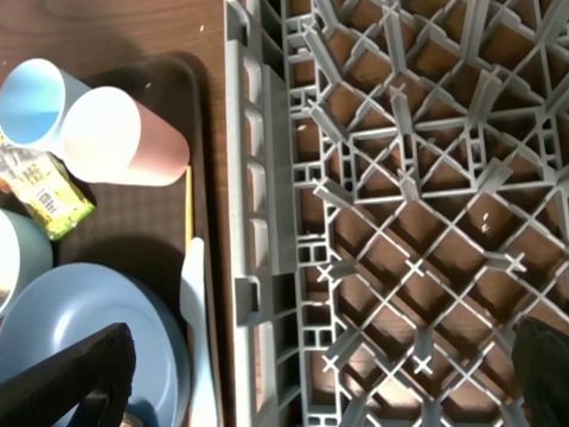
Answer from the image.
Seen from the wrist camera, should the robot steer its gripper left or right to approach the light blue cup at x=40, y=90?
Left
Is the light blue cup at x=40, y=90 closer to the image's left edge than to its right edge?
Yes
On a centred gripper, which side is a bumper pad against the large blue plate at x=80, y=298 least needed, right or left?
Right
